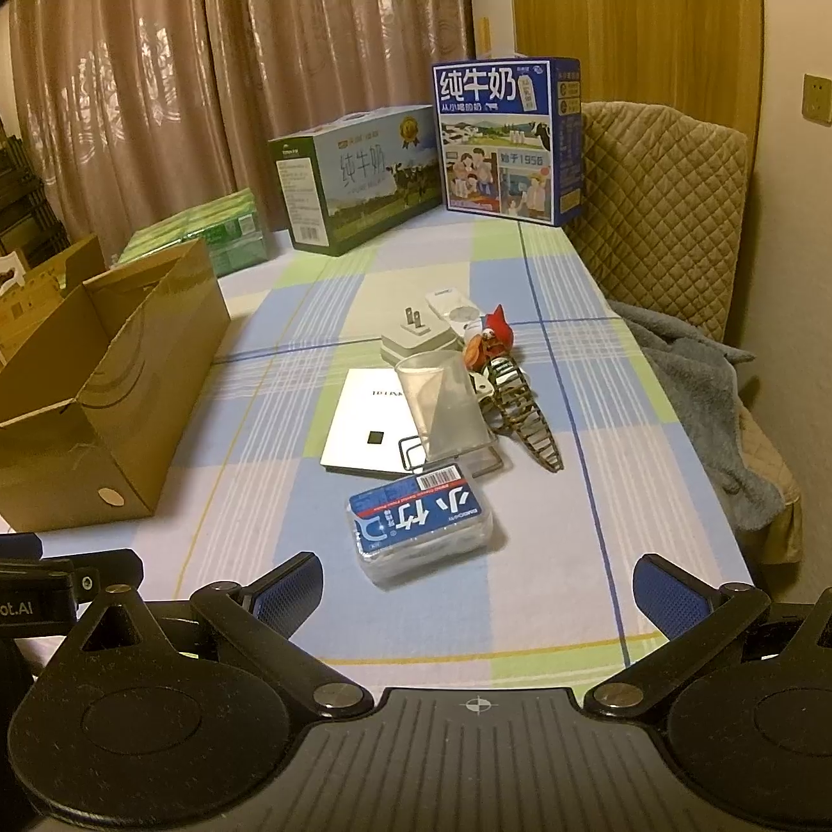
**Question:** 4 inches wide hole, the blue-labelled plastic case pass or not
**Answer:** Yes

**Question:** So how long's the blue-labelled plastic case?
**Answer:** Approx. 3.3 inches

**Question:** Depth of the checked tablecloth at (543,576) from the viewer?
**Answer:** Approx. 11.2 inches

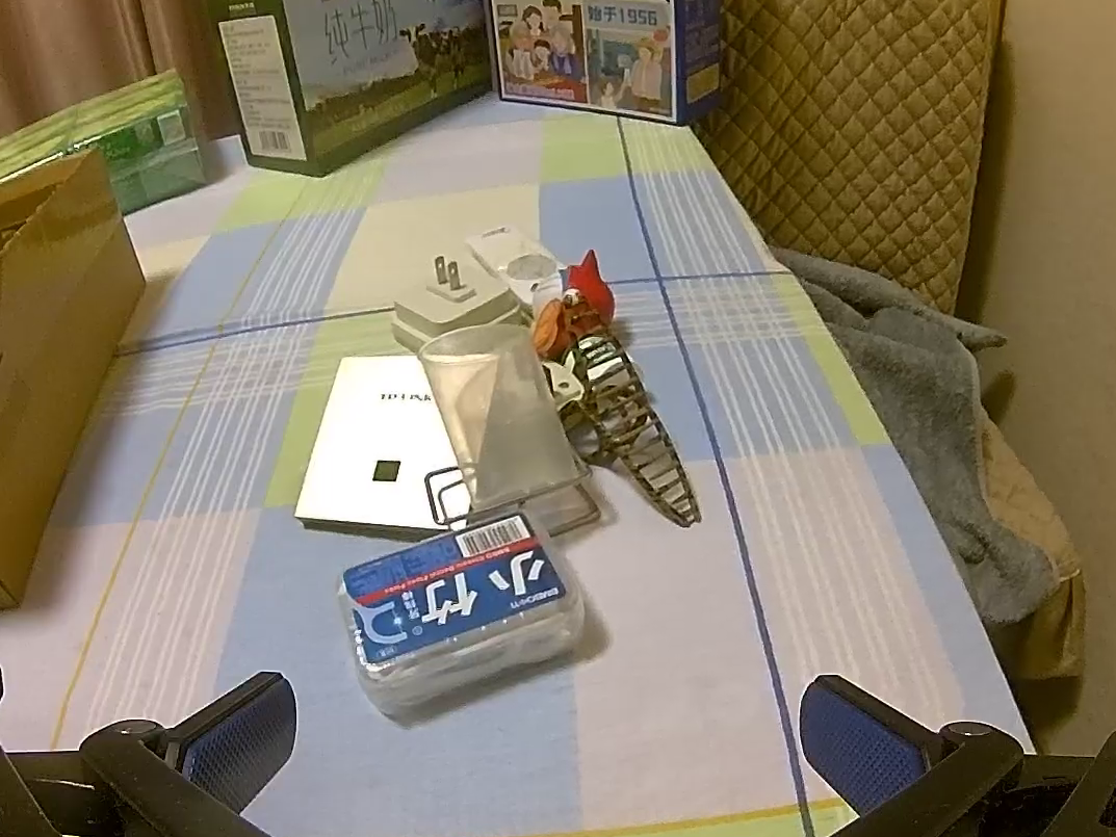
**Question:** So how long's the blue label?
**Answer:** Approx. 3.0 inches

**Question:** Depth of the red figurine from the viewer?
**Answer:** Approx. 16.2 inches

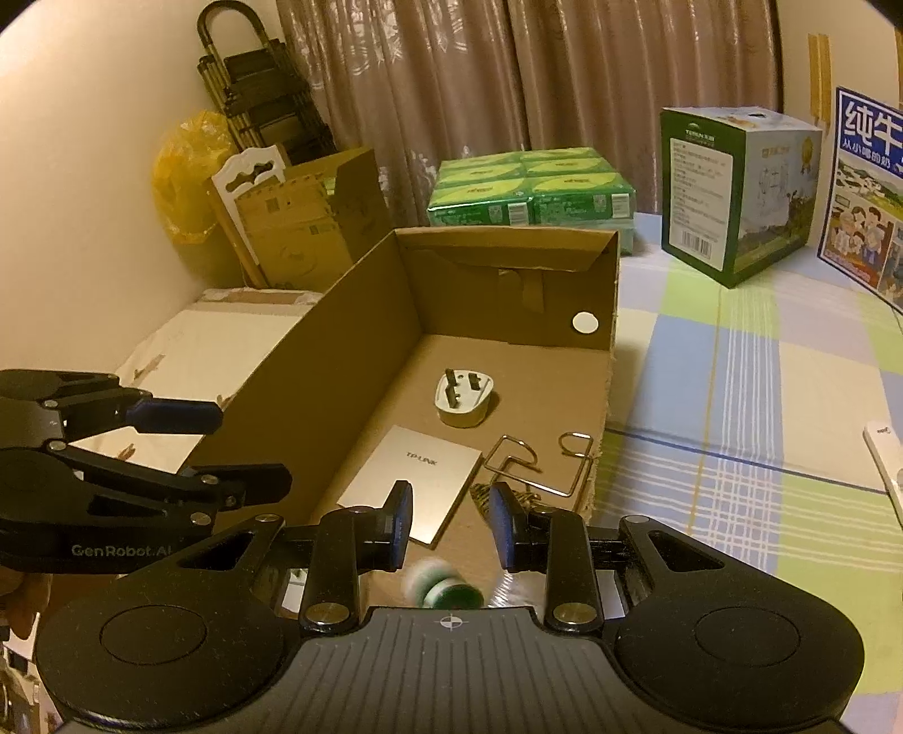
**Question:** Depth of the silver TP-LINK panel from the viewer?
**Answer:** Approx. 12.8 inches

